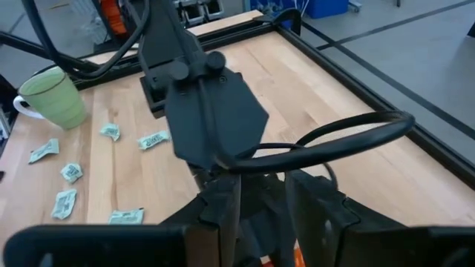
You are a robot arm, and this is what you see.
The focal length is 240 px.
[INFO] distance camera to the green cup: 45 cm.
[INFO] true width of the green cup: 12 cm.
